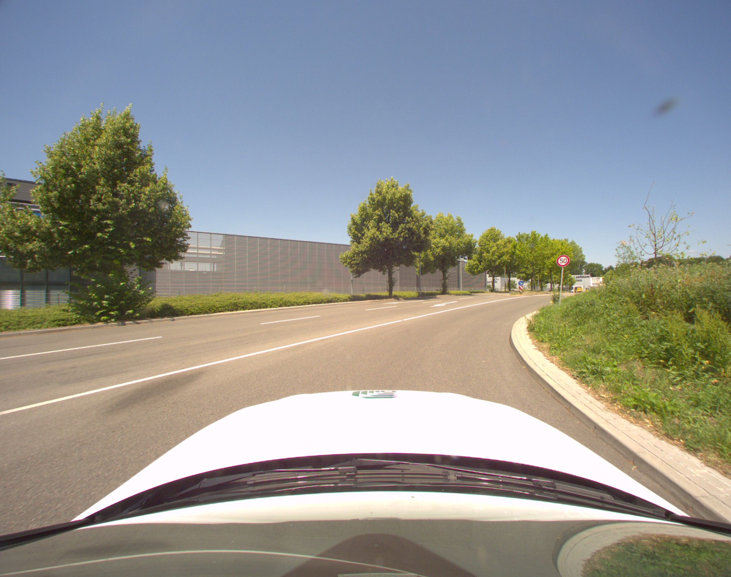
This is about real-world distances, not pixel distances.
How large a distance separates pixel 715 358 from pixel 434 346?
14.2 ft

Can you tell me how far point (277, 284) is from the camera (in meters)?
34.2

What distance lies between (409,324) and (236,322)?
22.4 ft

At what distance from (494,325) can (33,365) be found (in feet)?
39.2

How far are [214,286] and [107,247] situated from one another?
21.8 meters

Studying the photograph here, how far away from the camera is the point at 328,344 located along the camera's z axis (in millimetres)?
6757

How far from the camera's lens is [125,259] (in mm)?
11110

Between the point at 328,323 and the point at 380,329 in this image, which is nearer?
the point at 380,329

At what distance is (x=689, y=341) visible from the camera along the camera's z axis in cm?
415

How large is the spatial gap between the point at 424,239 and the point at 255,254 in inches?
814

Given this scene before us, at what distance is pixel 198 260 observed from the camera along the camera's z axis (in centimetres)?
3044

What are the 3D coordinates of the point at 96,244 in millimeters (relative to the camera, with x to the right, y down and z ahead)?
(-9989, -1530, 9956)

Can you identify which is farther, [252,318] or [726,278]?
[252,318]

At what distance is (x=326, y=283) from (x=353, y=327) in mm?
28684

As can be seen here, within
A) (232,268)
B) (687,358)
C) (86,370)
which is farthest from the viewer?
(232,268)

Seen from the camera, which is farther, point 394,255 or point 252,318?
point 394,255

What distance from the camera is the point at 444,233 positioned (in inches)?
1164

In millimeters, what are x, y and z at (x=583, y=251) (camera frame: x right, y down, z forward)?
(42968, -7073, 55353)

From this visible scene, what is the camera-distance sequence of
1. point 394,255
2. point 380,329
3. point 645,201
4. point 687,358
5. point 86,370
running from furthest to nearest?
point 394,255 → point 645,201 → point 380,329 → point 86,370 → point 687,358

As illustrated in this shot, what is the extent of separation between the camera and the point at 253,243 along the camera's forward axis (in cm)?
3278

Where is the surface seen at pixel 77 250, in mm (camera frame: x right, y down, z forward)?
(-10065, -1238, 9384)

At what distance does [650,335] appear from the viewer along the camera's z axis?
4814 millimetres

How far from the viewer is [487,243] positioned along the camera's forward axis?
42.6 m
